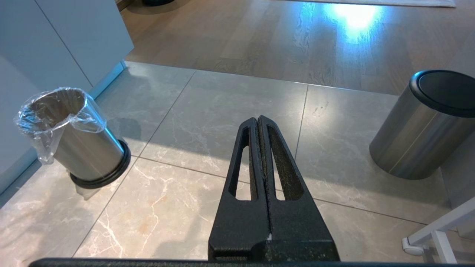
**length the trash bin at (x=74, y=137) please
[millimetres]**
366 mm.

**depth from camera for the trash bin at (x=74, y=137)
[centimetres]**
69.7 cm.

